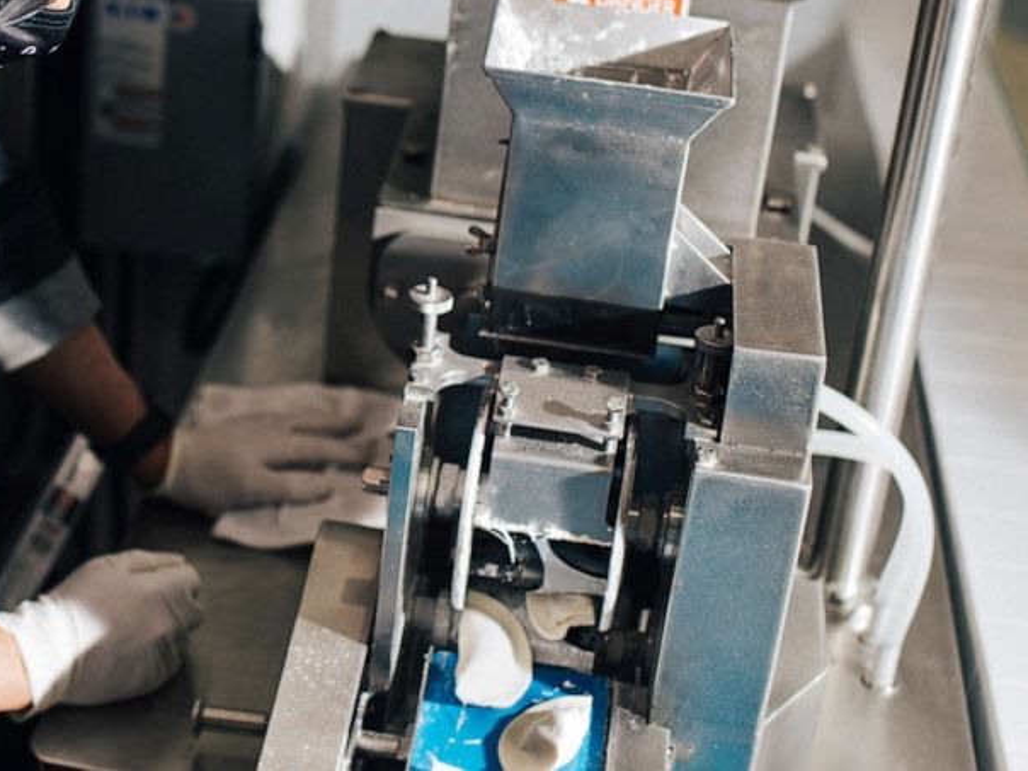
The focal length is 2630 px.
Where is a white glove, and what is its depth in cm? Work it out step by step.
Position in the image: (264, 446)
Edge pixels: (164, 474), (363, 419)
Span in pixels = √((363 − 164)² + (474 − 419)²) = 206 px
Physical span ≈ 16.2 cm
Depth = focal length × physical span / span in pixels = 2630 × 16.2 / 206 = 206.8 cm
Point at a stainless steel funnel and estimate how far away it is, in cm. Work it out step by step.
Position in the image: (598, 145)
Edge pixels: (577, 298), (618, 12)
Span in pixels = √((618 − 577)² + (298 − 12)²) = 289 px
Physical span ≈ 17.8 cm
Depth = focal length × physical span / span in pixels = 2630 × 17.8 / 289 = 162.0 cm
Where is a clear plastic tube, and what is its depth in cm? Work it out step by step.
Position in the image: (909, 528)
Edge pixels: (865, 409), (896, 681)
Span in pixels = √((896 − 865)² + (681 − 409)²) = 274 px
Physical span ≈ 18.3 cm
Depth = focal length × physical span / span in pixels = 2630 × 18.3 / 274 = 175.7 cm
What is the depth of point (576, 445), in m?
1.586
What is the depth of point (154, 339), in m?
3.001
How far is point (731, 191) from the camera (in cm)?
189.3
